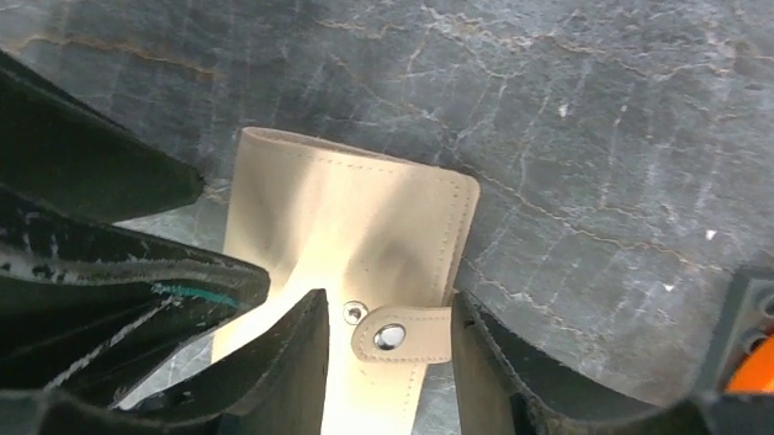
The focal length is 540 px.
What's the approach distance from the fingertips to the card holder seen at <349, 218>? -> Roughly 0.025m.
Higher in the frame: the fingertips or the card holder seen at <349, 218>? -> The card holder seen at <349, 218> is higher in the frame.
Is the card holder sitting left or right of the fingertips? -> I'm going with left.
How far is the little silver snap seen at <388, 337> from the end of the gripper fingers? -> Around 0.023m to the little silver snap seen at <388, 337>.
